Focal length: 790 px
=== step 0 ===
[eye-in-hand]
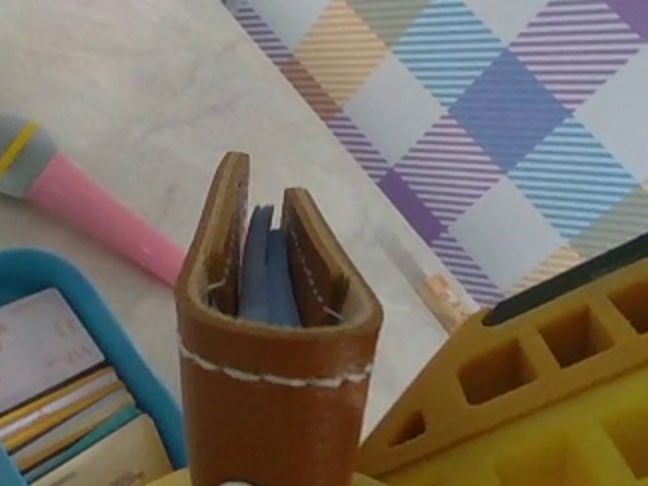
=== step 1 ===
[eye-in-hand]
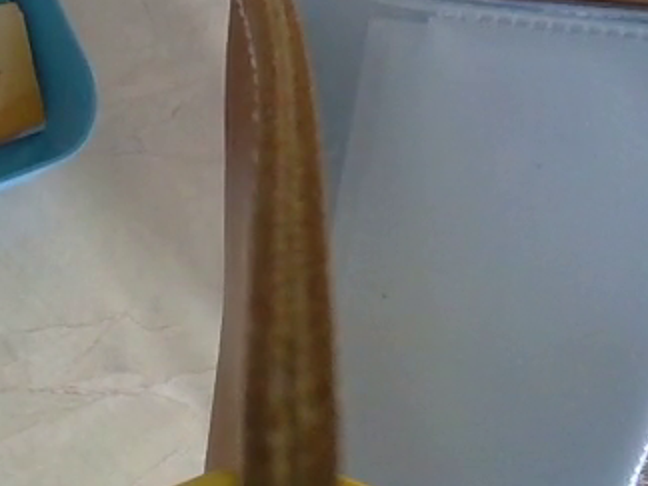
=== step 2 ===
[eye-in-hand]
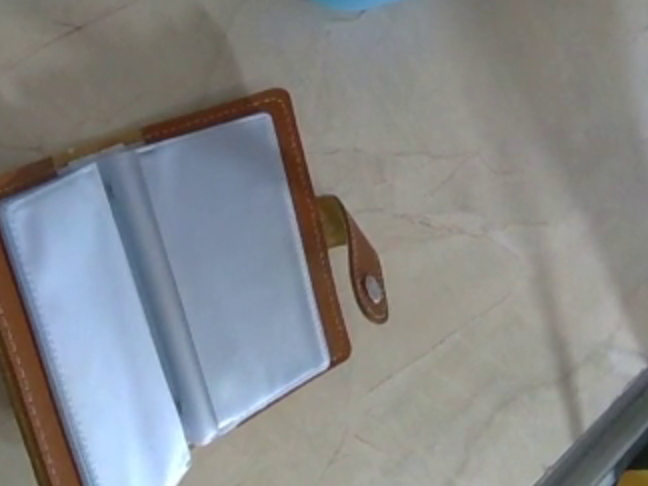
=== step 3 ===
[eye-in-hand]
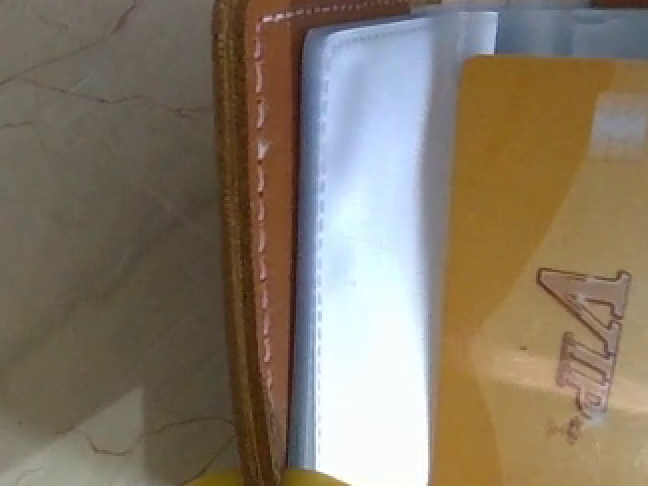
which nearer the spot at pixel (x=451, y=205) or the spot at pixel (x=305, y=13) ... the spot at pixel (x=305, y=13)
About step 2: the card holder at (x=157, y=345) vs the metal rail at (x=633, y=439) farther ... the metal rail
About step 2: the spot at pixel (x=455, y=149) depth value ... 0.35 meters
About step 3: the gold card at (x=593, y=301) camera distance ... 0.13 meters
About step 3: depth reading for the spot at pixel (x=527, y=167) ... 0.12 meters
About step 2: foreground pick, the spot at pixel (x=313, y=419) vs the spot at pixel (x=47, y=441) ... the spot at pixel (x=47, y=441)
